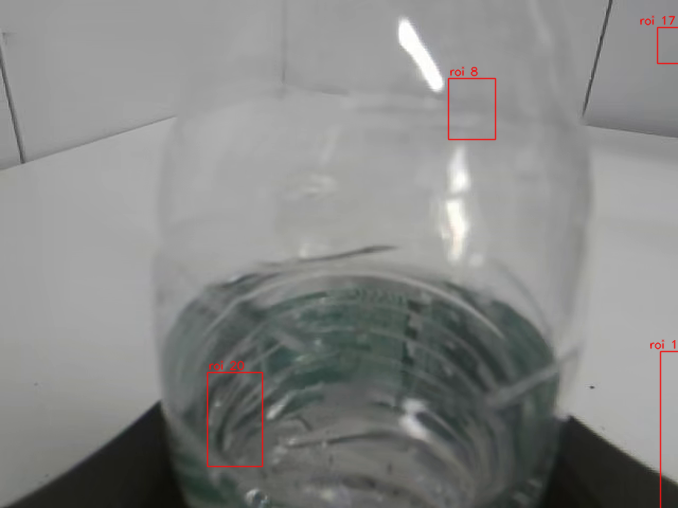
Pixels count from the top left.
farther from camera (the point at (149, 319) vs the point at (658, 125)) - The point at (658, 125)
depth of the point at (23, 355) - 0.215 m
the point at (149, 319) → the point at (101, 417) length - 0.060 m
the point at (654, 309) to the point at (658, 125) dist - 0.457 m
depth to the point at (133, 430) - 0.085 m
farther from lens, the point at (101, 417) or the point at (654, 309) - The point at (654, 309)
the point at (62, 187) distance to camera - 0.370 m
